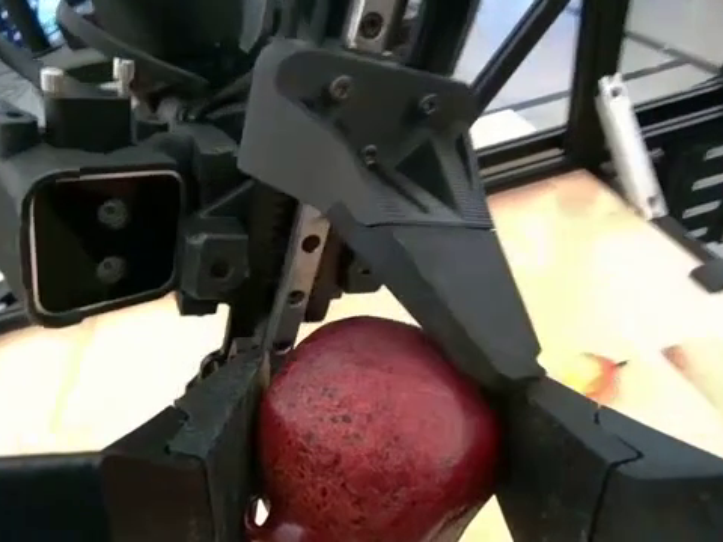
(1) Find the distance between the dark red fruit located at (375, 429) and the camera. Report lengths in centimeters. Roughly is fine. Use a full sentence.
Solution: Measured from the camera, the dark red fruit located at (375, 429) is 7 centimeters away.
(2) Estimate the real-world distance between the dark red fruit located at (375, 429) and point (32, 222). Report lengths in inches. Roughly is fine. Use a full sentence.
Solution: The direct distance between the dark red fruit located at (375, 429) and point (32, 222) works out to 4 inches.
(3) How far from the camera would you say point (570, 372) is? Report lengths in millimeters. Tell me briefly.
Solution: The distance from the camera to point (570, 372) is 375 millimeters.
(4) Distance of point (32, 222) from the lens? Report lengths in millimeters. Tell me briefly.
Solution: Point (32, 222) sits 110 millimeters from the camera.
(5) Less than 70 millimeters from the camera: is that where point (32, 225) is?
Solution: no
